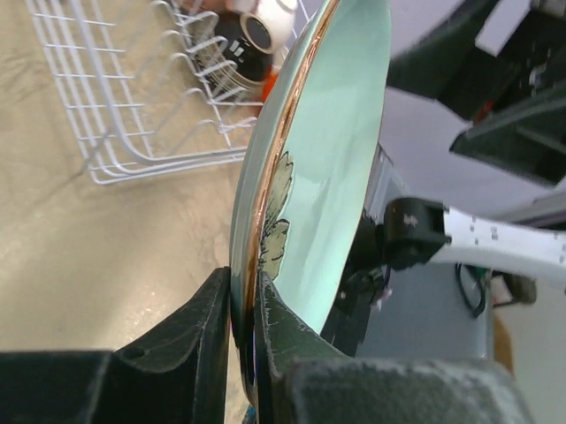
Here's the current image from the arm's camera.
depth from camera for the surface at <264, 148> 4.8 in
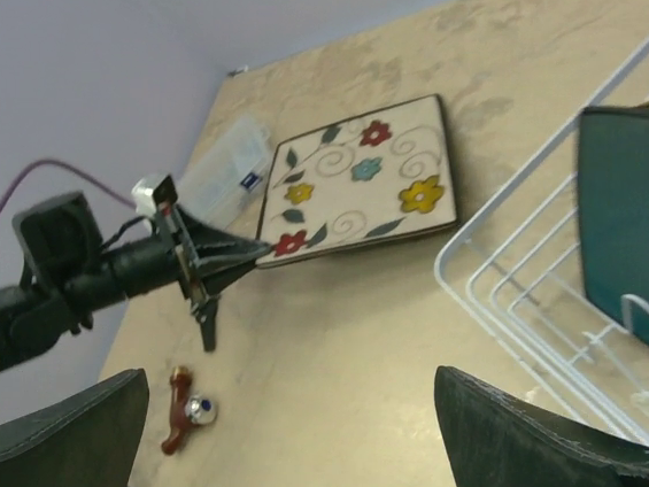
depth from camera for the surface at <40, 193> 29.6 in
